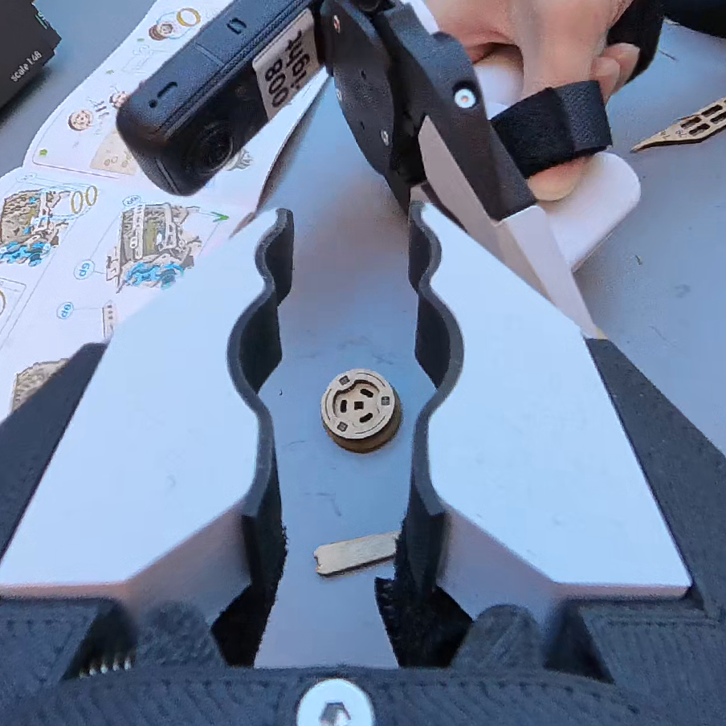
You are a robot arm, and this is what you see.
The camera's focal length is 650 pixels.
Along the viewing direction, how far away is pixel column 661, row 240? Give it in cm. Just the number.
24.5
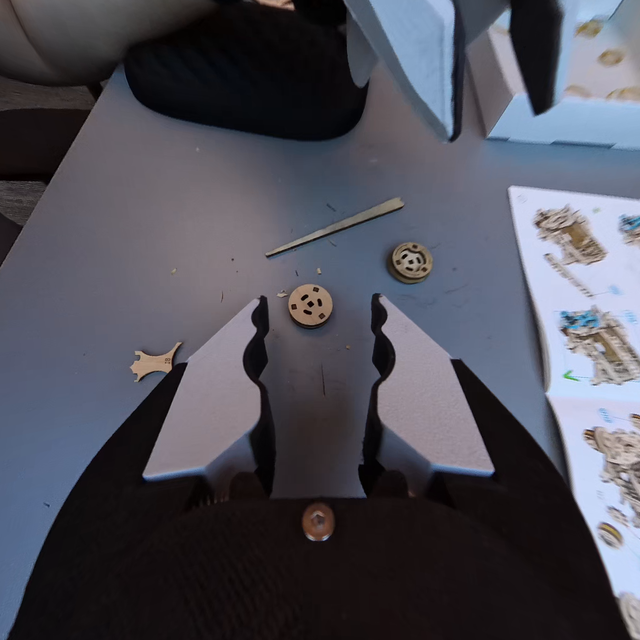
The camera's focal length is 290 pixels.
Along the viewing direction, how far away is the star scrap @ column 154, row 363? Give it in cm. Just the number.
15.8
